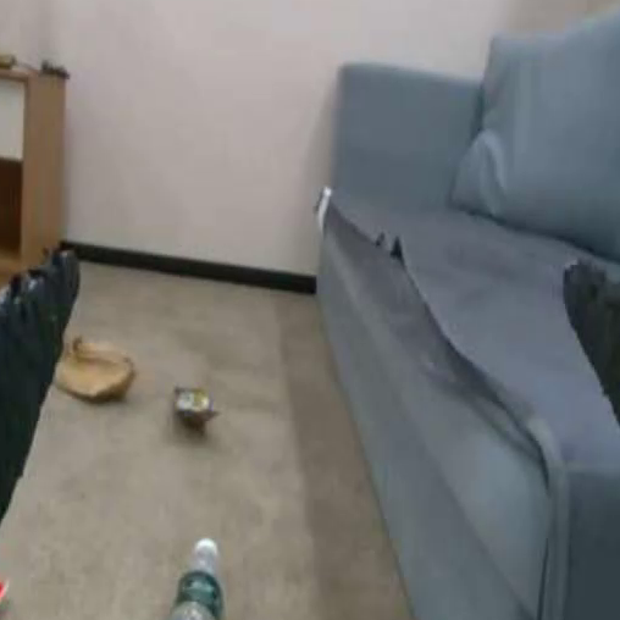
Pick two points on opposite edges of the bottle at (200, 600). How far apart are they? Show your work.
True size ≈ 5.8 cm
Opposite edges: (175, 598), (224, 602)
Size in pixels = √((224 − 175)² + (602 − 598)²) = 49 px
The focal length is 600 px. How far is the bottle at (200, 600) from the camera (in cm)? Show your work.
Depth = focal length × true size ÷ size in pixels = 600 × 5.8 ÷ 49 = 71.0 cm
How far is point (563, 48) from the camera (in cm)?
146.4
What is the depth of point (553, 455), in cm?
46.6
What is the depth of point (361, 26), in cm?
188.3
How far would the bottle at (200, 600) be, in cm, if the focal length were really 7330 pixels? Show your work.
Depth = focal length × true size ÷ size in pixels = 7330 × 5.8 ÷ 49 = 867.6 cm
